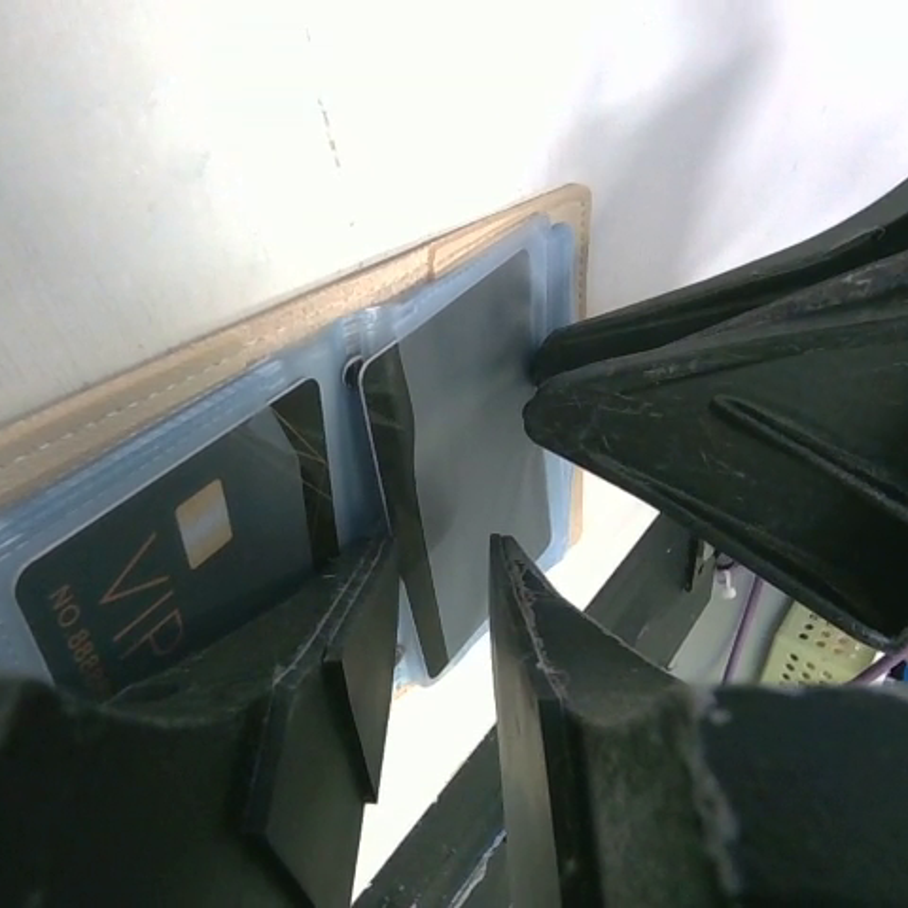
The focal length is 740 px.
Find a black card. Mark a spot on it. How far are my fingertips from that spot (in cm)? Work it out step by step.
Where the fingertips would meet: at (439, 542), depth ≈ 15.0 cm
Black card: at (209, 547), depth ≈ 10.9 cm
Forward = object depth − fingertip depth = 10.9 − 15.0 = -4.1 cm
Right of the fingertips ≈ -3.3 cm
Down from the fingertips ≈ -0.4 cm
Total distance = √(forward² + right² + down²) = √((-4.1)² + (-3.3)² + (-0.4)²) = 5.3 cm
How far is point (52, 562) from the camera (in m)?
0.090
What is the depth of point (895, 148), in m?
0.437
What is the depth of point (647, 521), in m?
0.299
